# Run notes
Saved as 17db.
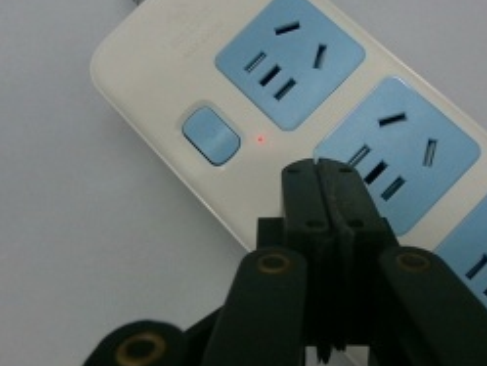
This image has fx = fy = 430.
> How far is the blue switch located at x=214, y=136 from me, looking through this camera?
About 0.127 m.
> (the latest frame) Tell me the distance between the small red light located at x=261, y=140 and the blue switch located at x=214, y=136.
About 0.014 m.
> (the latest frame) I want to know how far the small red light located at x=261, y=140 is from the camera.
About 0.123 m.
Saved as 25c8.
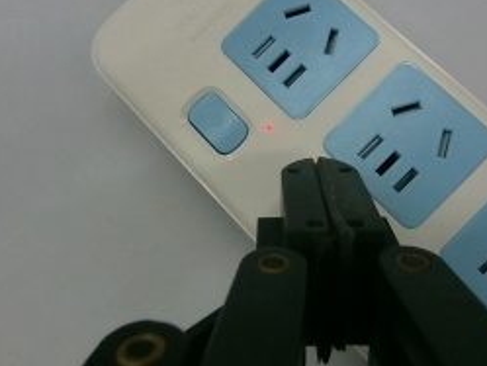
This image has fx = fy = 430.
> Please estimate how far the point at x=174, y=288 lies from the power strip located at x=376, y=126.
About 0.088 m.
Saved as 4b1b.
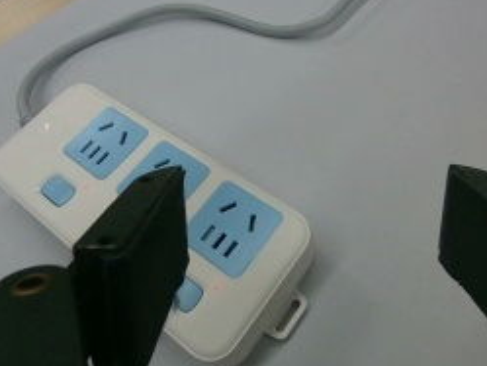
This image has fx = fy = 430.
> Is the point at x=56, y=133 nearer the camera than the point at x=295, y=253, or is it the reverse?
The point at x=295, y=253.
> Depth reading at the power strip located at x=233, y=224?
About 0.186 m.
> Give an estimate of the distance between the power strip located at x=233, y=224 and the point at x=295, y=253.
About 0.030 m.
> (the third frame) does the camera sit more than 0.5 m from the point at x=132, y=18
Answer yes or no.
No.
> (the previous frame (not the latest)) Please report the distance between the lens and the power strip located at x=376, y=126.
About 0.112 m.
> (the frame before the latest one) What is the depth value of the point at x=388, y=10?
About 0.145 m.
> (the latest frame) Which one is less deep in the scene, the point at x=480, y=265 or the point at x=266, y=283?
The point at x=480, y=265.
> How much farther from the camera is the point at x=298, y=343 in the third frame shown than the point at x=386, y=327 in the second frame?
0.119 m.
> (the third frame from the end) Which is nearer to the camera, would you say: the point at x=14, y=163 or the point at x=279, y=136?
The point at x=279, y=136.
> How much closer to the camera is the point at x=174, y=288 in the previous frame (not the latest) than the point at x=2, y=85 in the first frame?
0.030 m.
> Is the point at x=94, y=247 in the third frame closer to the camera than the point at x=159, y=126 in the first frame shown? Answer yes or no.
Yes.
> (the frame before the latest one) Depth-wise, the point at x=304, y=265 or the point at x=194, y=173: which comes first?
The point at x=304, y=265.
